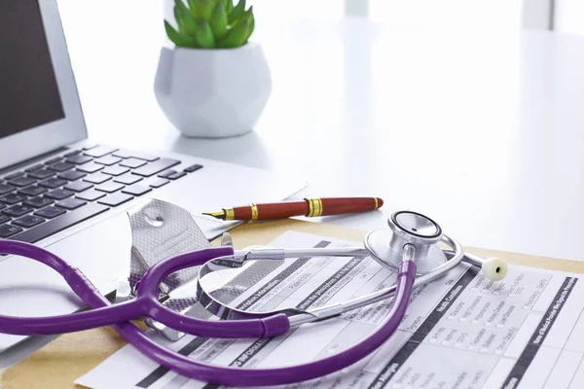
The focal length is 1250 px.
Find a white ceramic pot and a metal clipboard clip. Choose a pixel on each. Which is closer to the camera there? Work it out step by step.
White ceramic pot: at (213, 89), depth ≈ 106.3 cm
Metal clipboard clip: at (159, 246), depth ≈ 77.4 cm
Comparison: 77.4 < 106.3
Answer: metal clipboard clip
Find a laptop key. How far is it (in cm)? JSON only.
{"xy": [59, 223], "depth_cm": 86.6}
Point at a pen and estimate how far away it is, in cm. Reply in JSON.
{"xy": [300, 209], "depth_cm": 88.1}
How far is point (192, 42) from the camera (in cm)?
107.4
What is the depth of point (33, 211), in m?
0.885
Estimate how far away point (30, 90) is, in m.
1.008
